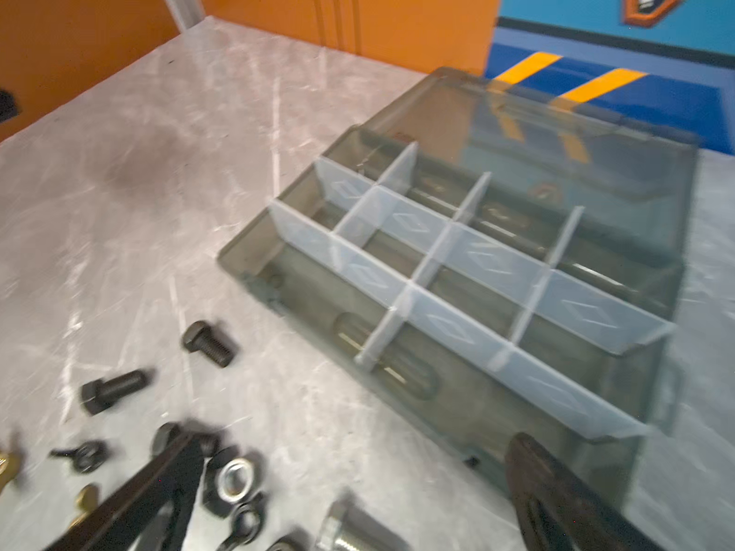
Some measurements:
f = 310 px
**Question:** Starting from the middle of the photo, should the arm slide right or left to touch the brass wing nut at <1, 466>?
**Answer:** left

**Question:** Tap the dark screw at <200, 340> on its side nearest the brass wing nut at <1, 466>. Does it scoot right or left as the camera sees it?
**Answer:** right

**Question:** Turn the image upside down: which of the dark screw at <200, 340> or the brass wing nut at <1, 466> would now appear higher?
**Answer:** the brass wing nut

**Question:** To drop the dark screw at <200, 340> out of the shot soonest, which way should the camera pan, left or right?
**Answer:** right

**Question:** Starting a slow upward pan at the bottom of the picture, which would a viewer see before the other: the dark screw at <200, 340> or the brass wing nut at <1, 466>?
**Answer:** the brass wing nut

